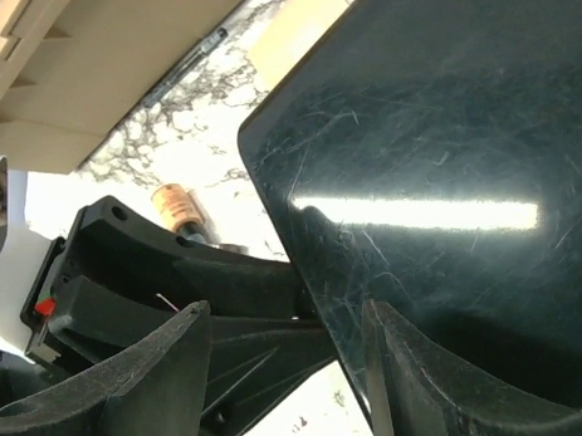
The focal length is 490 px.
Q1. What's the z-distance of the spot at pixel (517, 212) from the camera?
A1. about 6 inches

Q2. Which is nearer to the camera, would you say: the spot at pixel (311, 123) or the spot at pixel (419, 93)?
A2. the spot at pixel (419, 93)

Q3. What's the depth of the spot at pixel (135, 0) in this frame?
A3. about 18 inches

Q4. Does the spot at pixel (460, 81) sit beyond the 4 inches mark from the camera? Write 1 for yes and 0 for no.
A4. 1

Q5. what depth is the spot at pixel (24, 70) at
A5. about 19 inches

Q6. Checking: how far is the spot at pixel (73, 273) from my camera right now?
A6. about 8 inches

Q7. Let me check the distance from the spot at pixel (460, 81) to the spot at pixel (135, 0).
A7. about 15 inches

